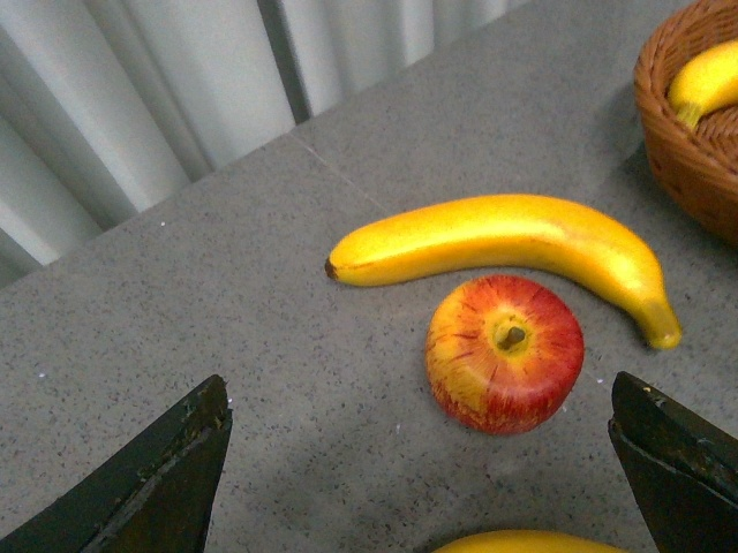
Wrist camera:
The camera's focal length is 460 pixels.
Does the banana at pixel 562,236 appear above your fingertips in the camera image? yes
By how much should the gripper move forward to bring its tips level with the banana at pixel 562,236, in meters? 0.153m
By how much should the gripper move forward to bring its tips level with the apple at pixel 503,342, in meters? 0.078m
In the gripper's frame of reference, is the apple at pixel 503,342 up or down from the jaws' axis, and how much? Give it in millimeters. down: 53mm
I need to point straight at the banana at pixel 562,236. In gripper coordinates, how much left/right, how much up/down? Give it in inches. right: 3.8in, down: 1.5in
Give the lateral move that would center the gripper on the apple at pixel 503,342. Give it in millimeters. right: 47mm
